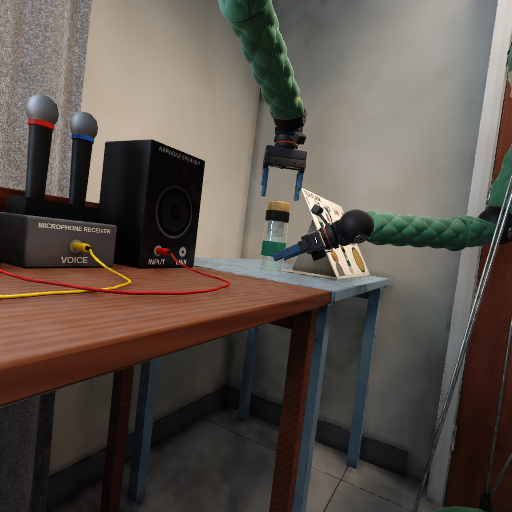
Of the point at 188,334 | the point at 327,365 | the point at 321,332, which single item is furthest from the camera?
the point at 327,365

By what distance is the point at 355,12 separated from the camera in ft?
4.99

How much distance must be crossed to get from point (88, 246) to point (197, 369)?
1.10 metres

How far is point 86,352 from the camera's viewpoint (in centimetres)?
25.4

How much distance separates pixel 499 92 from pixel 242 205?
1.08 meters

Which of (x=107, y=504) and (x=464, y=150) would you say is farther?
(x=464, y=150)

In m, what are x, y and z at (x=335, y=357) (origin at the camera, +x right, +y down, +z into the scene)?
(0.344, 0.439, 1.535)

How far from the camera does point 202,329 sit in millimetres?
372

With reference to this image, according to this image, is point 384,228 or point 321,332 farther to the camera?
point 384,228

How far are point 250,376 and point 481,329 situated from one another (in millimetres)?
958

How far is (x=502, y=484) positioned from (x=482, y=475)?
0.187 feet

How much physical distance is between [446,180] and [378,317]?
23.20 inches

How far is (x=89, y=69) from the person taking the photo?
980mm

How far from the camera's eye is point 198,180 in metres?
0.87

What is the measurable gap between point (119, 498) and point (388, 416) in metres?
1.01

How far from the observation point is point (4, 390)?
21.0cm

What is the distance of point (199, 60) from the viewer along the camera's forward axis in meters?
1.35

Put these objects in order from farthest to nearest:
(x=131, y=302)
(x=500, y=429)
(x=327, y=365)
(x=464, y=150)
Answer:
(x=327, y=365)
(x=464, y=150)
(x=500, y=429)
(x=131, y=302)

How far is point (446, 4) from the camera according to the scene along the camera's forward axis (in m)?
1.35

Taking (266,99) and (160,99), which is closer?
(266,99)

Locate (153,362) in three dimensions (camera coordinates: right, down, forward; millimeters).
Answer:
(-313, 325, 1084)

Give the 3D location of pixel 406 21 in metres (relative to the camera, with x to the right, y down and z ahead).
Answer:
(0.601, -0.937, 1.419)

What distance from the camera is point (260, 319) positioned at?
1.585 feet
